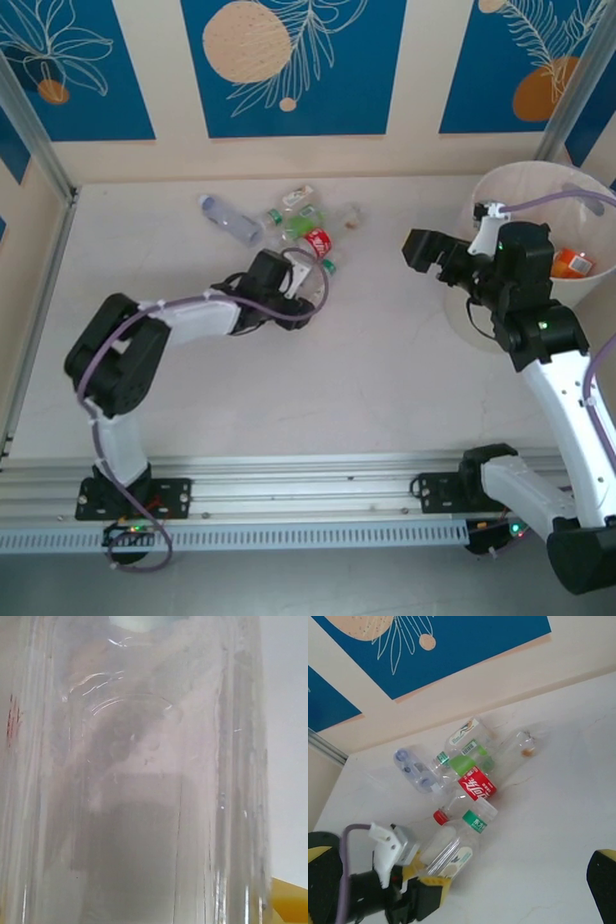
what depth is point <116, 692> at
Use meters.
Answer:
Maybe 0.146 m.
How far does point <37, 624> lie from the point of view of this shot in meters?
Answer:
I'd estimate 0.147 m.
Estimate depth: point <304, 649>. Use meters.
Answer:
Point <304, 649> sits about 0.168 m away.
